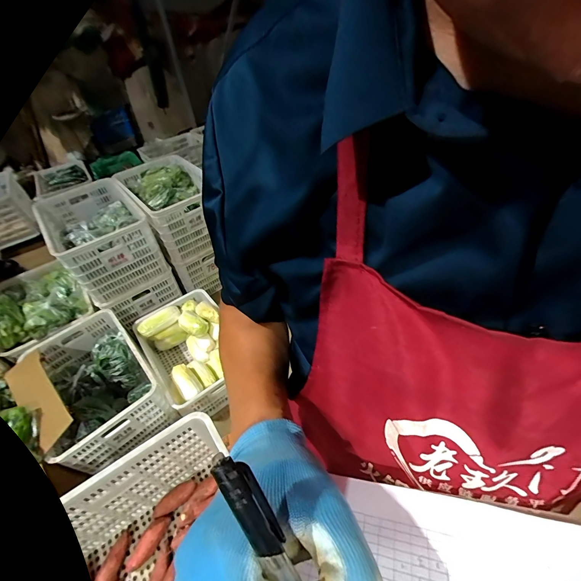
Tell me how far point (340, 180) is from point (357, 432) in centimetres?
21.6

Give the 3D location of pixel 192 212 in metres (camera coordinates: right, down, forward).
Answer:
(-0.513, -0.409, 1.526)

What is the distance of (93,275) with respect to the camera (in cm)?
135.7

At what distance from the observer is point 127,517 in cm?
93.2

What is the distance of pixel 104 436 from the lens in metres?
1.113

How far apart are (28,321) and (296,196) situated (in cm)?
168.6

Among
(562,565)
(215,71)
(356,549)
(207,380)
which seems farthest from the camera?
(215,71)

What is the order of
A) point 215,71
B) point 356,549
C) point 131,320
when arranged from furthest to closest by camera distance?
point 215,71, point 131,320, point 356,549

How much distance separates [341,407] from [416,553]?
10.6cm

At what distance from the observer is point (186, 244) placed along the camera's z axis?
158.9 centimetres

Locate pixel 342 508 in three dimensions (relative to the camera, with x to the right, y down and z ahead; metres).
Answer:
(0.029, 0.122, 0.163)

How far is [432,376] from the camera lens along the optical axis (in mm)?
191

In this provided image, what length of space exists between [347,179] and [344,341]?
4.68 inches

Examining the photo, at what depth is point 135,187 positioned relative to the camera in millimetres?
1730

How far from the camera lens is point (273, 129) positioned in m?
0.193

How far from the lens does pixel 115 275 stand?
55.34 inches

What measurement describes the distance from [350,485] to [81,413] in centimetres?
134.5

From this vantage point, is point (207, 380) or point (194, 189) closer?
point (207, 380)

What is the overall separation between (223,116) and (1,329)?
1.674 metres

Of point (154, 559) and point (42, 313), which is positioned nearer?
point (154, 559)

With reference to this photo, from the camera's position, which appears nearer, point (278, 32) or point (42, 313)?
point (278, 32)

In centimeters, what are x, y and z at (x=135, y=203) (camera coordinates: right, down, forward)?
(-71.4, -40.0, 134.4)

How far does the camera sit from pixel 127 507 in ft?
2.947
